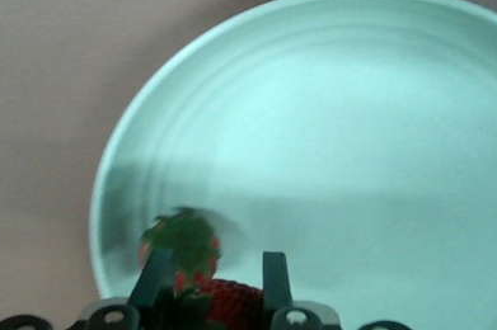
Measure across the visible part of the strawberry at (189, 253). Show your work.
True size ≈ 3.0 cm
Endpoints: (153, 227), (214, 272)
Size in the image = √((214 - 153)² + (272 - 227)²) = 76 px
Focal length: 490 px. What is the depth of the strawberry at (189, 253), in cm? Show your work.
Depth = focal length × true size / size in the image = 490 × 3.0 / 76 = 19.3 cm
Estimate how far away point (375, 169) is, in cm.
19.4
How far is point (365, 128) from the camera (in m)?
0.190
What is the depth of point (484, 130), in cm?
18.5
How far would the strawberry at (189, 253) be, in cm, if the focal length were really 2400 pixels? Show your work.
Depth = focal length × true size / size in the image = 2400 × 3.0 / 76 = 94.7 cm
